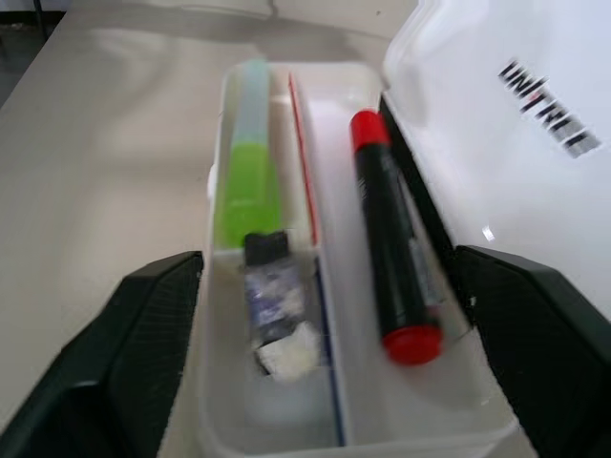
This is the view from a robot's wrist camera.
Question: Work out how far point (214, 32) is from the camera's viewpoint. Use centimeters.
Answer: Estimated at 28.3 cm.

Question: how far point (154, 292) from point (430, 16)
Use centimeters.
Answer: Just about 18.4 cm.

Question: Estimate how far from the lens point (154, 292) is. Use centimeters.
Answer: Its depth is about 7.0 cm.

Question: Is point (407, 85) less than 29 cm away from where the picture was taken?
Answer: yes

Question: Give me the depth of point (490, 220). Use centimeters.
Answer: It's roughly 12.8 cm from the lens.

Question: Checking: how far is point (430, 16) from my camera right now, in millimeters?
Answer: About 181 mm from the camera.

